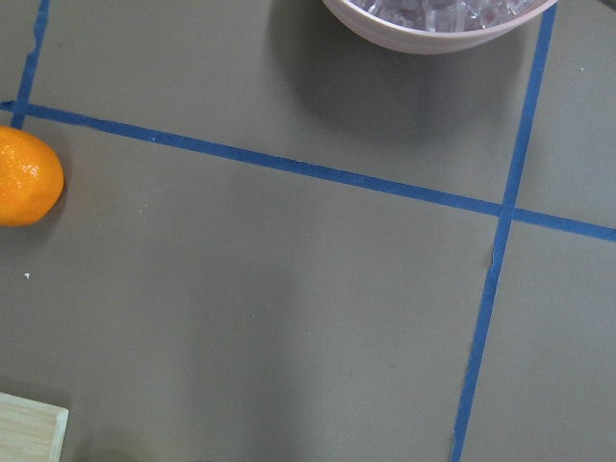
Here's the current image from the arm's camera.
Along the camera's viewing axis, the spot at (14, 173) is 311mm out.
Measured from the camera, the spot at (304, 253) is 356mm away.
The straight-line distance between the spot at (408, 89) and the spot at (14, 173) is 298mm.
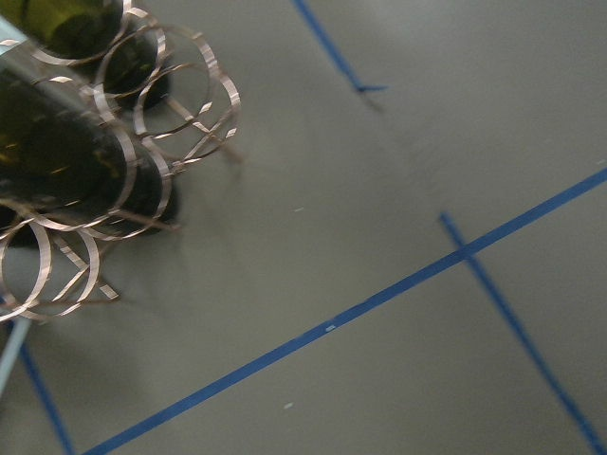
Along the camera's viewing axis, the spot at (564, 377) is 356mm out.
Measured from the camera, the spot at (390, 241) is 388mm away.
The straight-line distance between the spot at (160, 433) and the spot at (505, 405) is 293mm.
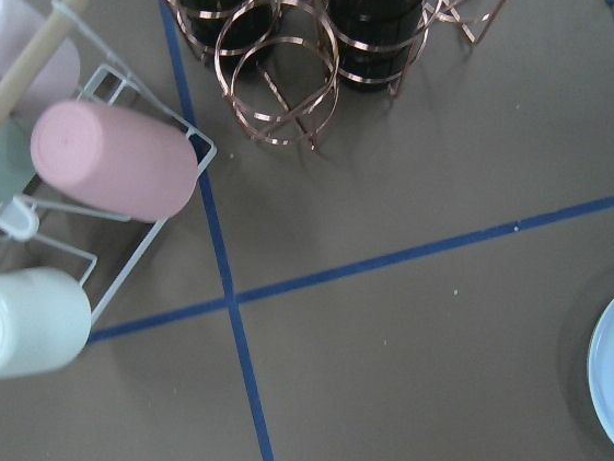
Along the camera's viewing axis, the spot at (217, 133) is 472mm out.
Measured from the camera, the spot at (407, 294) is 451mm away.
The straight-line distance between the spot at (494, 116) and the spot at (53, 174) is 365mm.
